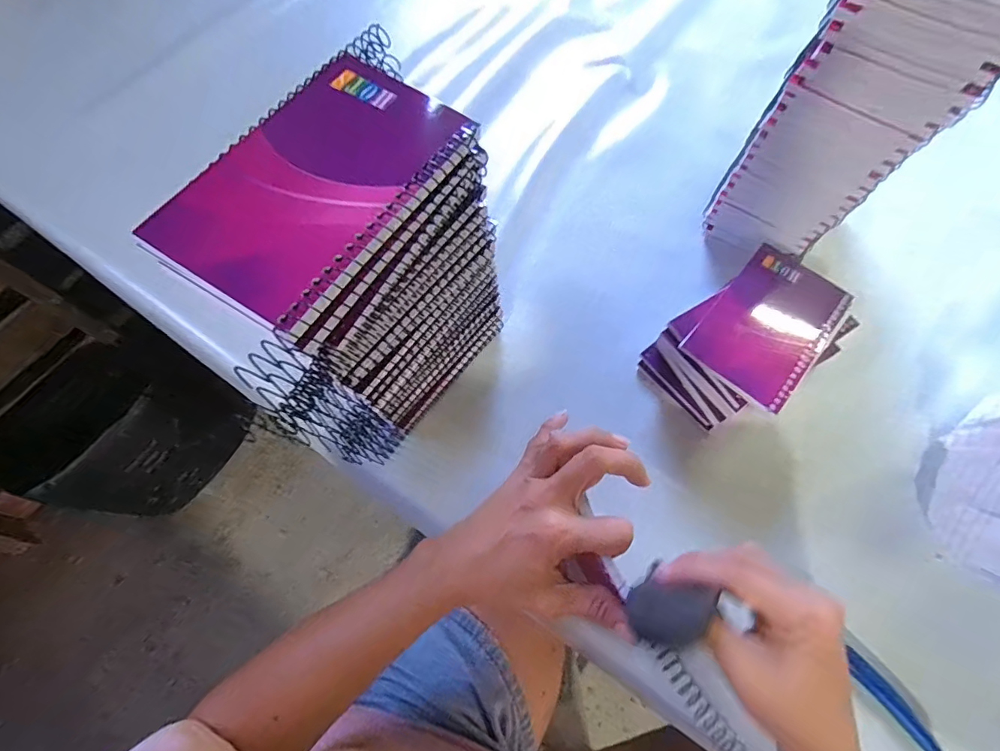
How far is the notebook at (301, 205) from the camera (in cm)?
20.3
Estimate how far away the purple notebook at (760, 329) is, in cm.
35.6
